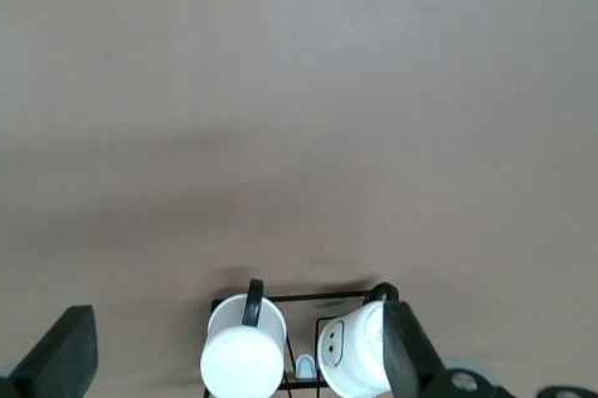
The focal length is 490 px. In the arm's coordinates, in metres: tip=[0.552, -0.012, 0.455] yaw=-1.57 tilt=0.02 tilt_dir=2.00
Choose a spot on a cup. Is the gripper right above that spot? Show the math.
Cup: pixel (242, 353)
Where the gripper would land: (266, 137)
Error right in the image ≈ -0.025 m
Error up in the image ≈ -0.205 m
Image right, in the arm's axes = (cos(yaw), sin(yaw)) = (cos(-1.57), sin(-1.57)) = (0.001, -1.000)
Image up, in the arm's axes = (-sin(yaw), cos(yaw)) = (1.000, 0.001)
Move = error right × image right + error up × image up = -0.025 × (0.001, -1.000) + (-0.205) × (1.000, 0.001) = (-0.205, 0.025) m
New position = tip + move = (0.552, -0.012) + (-0.205, 0.025) = (0.347, 0.013) m
Length of the move = √((-0.205)² + 0.025²) = 0.207 m
Lined up (within 0.02 m)? 0.207 ≥ 0.02, so no
